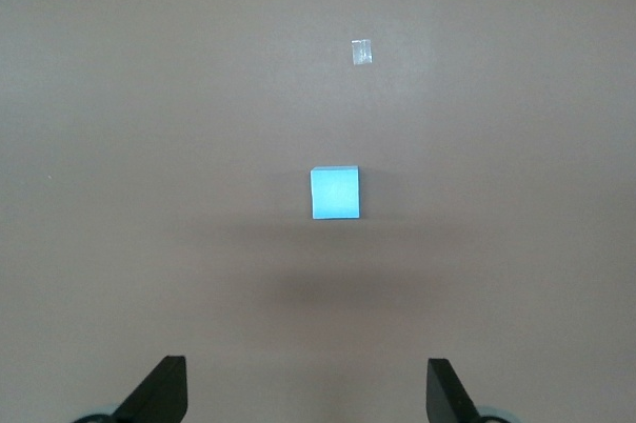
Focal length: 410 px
Question: on the wrist cam picture how far up or down is the sky-blue block from where the fingers aim
Answer in mm. Answer in JSON. Count down as positive.
Answer: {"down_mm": -66}

Question: Tell me whether the sky-blue block is left or right of the end effector. Answer in JSON.
Answer: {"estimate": "right"}

Question: how far ahead of the gripper tips is the sky-blue block along its axis
Answer in mm. Answer in JSON.
Answer: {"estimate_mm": 388}

